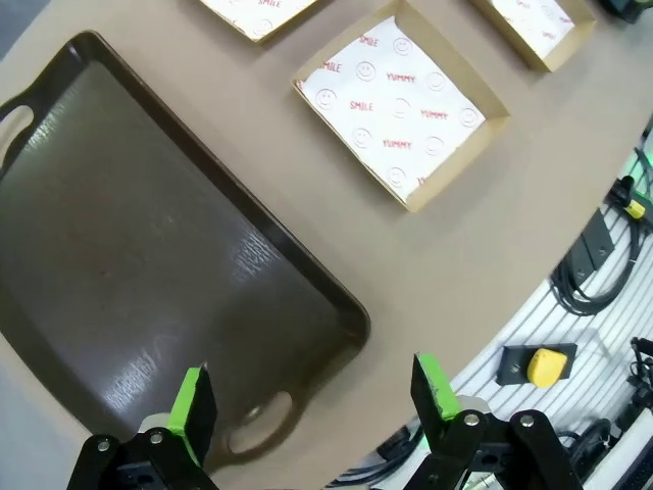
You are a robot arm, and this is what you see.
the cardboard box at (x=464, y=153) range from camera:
29.5 cm
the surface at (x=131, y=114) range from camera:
28.2 cm
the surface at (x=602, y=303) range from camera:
49.0 cm
